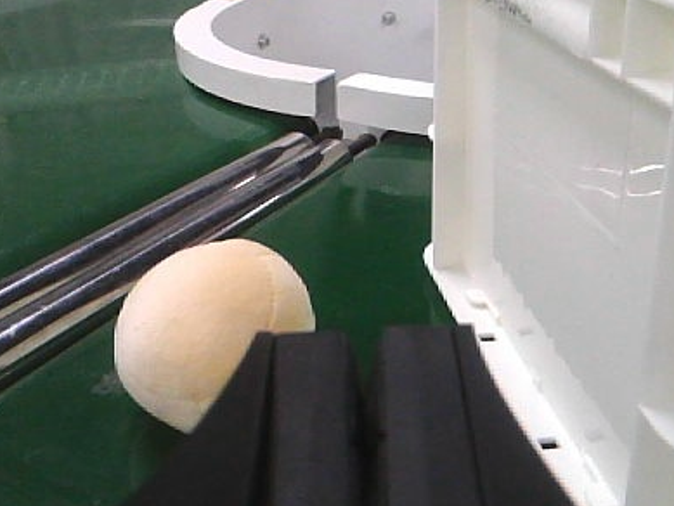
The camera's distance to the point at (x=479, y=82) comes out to 40 centimetres.
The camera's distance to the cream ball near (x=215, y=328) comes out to 34 centimetres.
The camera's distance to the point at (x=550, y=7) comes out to 30 centimetres.
